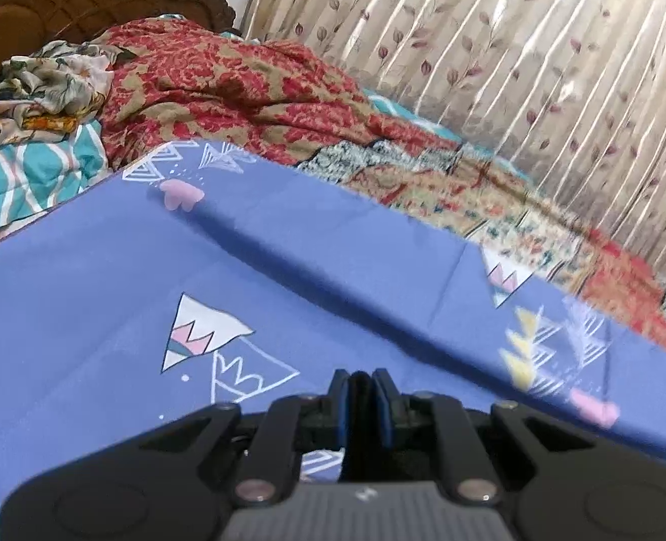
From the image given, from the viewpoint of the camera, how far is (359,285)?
0.41 metres

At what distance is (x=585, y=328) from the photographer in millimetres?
417

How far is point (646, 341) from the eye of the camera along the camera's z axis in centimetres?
41.6

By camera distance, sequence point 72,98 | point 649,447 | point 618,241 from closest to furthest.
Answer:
point 649,447 < point 72,98 < point 618,241

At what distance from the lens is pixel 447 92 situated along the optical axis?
3.220 ft

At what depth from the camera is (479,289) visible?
0.43m

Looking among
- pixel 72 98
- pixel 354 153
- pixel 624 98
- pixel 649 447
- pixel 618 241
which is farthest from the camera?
pixel 618 241

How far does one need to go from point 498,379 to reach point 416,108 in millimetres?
901

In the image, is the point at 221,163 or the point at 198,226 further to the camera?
the point at 221,163

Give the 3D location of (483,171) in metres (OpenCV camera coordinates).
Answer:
(0.348, -0.237, 0.818)

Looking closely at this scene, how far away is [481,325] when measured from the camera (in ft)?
1.32

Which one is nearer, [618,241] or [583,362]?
[583,362]

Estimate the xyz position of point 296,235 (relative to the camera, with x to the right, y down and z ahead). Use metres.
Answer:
(-0.043, -0.041, 0.445)

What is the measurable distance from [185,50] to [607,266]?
895 millimetres

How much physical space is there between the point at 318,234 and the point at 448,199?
0.693 ft

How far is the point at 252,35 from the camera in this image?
105.2 cm

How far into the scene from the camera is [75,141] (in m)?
0.42

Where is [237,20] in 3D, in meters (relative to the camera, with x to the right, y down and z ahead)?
(-0.331, -0.829, 1.027)

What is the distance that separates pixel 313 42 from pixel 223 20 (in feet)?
0.97

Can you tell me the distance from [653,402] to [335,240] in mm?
491

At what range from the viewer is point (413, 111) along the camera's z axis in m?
1.04

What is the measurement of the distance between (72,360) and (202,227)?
9.75 inches
